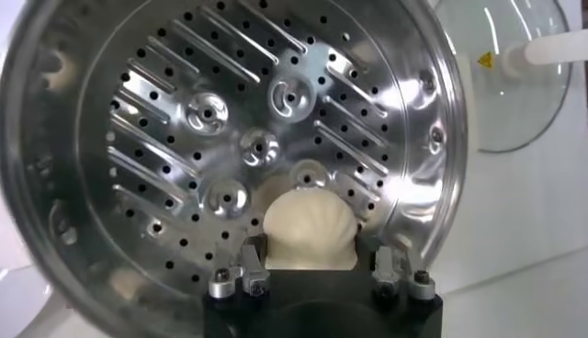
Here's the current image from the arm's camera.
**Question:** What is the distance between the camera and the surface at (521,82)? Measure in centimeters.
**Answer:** ~51.6 cm

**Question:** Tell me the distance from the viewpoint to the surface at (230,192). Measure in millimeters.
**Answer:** ~264 mm

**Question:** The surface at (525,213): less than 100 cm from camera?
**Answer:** yes

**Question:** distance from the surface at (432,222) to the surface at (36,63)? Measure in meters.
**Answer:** ~0.285 m

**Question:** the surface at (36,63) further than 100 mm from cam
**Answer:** yes

